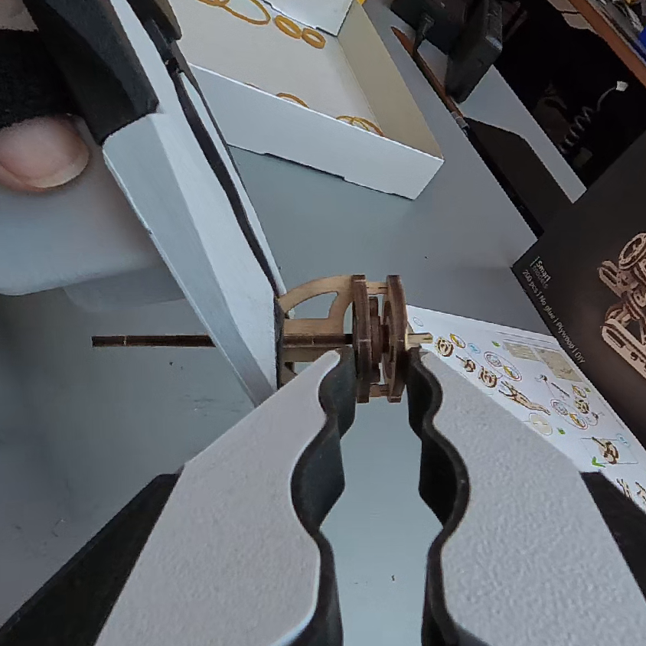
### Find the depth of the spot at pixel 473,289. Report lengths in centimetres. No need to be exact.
Approximately 39 cm.

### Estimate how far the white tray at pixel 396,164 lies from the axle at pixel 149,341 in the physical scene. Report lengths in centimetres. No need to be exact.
Approximately 25 cm.

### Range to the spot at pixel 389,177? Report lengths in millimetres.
Approximately 394 mm.

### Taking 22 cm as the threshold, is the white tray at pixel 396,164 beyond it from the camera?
Yes.

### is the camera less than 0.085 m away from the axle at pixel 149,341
No.

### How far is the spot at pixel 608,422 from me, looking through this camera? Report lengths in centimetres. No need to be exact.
Approximately 34 cm.

